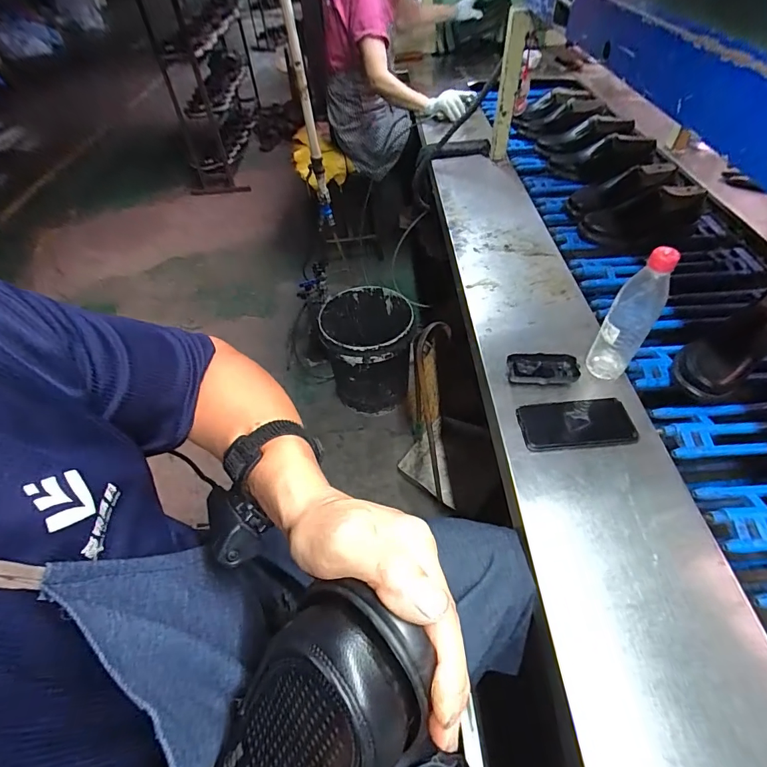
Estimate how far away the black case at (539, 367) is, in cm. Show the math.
Edge pixels: (507, 369), (579, 369)
Actual size across the line of sight ≈ 12.0 cm
Apparent size = 579 - 507 = 72 px
Focal length ≈ 420 px
Distance = focal length * actual size / apparent size = 420 * 12.0 / 72 = 70.0 cm
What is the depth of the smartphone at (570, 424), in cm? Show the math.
Edge pixels: (520, 429), (631, 420)
Actual size across the line of sight ≈ 16.7 cm
Apparent size = sqrt((631 - 520)^2 + (429 - 420)^2) = 111 px
Distance = focal length * actual size / apparent size = 420 * 16.7 / 111 = 63.2 cm
